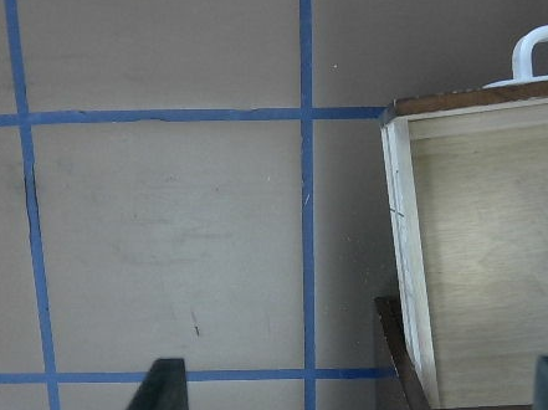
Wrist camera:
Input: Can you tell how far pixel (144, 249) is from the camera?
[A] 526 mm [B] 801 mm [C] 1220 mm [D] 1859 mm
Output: [A] 526 mm
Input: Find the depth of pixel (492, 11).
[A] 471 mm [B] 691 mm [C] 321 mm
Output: [A] 471 mm
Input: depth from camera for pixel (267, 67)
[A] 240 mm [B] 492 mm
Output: [B] 492 mm
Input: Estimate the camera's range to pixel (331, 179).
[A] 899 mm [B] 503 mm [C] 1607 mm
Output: [B] 503 mm
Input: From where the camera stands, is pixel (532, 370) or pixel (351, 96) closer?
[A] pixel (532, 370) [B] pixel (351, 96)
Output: [A] pixel (532, 370)
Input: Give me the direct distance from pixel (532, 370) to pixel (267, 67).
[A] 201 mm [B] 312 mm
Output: [B] 312 mm
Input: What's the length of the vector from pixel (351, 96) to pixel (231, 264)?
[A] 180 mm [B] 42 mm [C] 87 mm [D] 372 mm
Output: [A] 180 mm
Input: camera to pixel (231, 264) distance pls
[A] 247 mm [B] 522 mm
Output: [B] 522 mm
